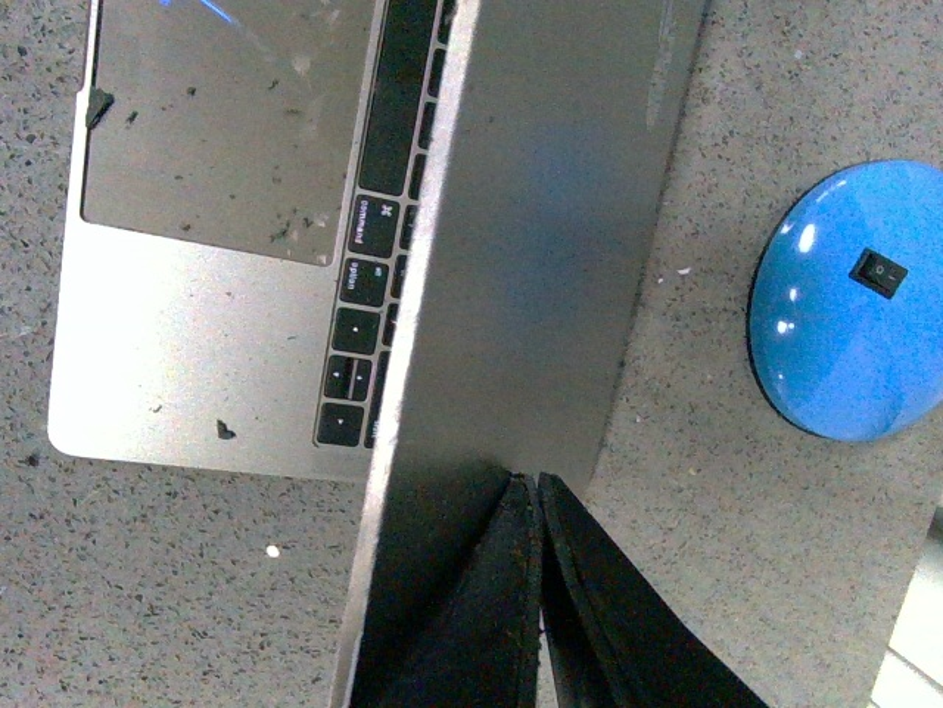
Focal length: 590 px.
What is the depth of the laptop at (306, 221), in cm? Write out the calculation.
True size ≈ 21.9 cm
Opposite edges: (68, 201), (647, 251)
Apparent size = sqrt((647 - 68)^2 + (251 - 201)^2) = 581 px
Depth = focal length * true size / apparent size = 590 * 21.9 / 581 = 22.2 cm
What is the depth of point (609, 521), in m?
0.284
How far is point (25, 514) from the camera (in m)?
0.216
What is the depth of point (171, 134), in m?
0.200
